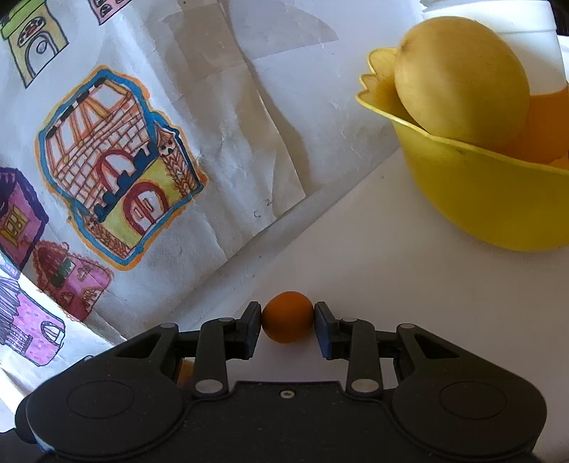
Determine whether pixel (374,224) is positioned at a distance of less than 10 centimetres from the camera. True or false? False
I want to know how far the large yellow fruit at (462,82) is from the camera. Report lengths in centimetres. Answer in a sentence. The distance from the camera to the large yellow fruit at (462,82) is 5.9 centimetres.
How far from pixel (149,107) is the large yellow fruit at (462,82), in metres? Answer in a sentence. The Euclidean distance from the large yellow fruit at (462,82) to pixel (149,107) measures 0.140 metres.
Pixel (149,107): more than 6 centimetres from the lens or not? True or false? True
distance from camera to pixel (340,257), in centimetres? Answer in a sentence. Looking through the camera, pixel (340,257) is about 18.9 centimetres away.
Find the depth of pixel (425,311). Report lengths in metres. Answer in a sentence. Pixel (425,311) lies at roughly 0.140 metres from the camera.
